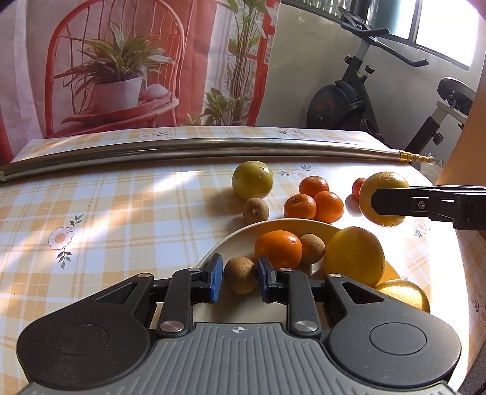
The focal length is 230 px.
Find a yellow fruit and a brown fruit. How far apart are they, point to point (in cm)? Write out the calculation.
Yellow fruit: pixel (383, 183), depth ≈ 14.3 cm
Brown fruit: pixel (240, 274), depth ≈ 13.5 cm
Offset in the image plane ≈ 12.1 cm
Depth offset = 14.3 - 13.5 = 0.8 cm
Straight-line distance = √(offset in the image plane² + depth offset²) = √(12.1² + 0.8²) = 12.1 cm
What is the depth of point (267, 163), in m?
0.337
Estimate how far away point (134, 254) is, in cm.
18.3
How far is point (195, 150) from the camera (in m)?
0.303
